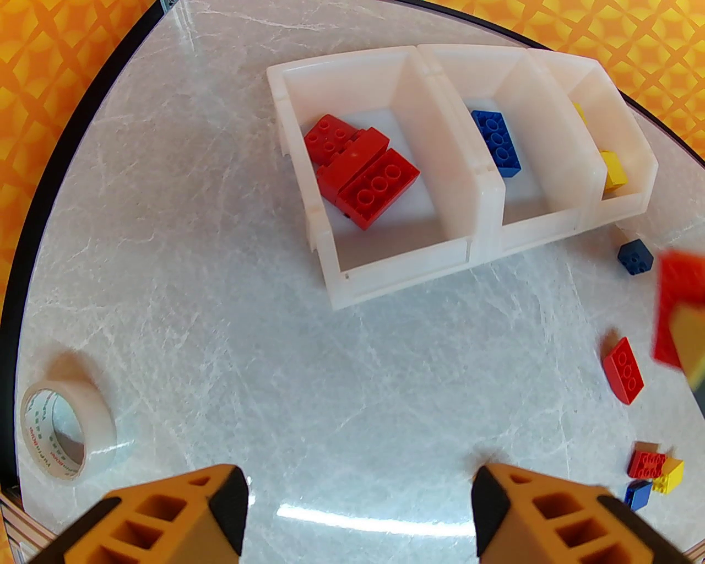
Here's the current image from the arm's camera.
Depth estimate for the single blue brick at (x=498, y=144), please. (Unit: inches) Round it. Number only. 12
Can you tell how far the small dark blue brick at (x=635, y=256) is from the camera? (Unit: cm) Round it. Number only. 29
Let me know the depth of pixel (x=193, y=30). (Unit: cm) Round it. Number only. 32
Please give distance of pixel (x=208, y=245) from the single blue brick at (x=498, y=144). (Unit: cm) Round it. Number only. 27
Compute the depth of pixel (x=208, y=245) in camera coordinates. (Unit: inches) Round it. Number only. 11
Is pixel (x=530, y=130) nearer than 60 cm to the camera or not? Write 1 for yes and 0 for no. 1
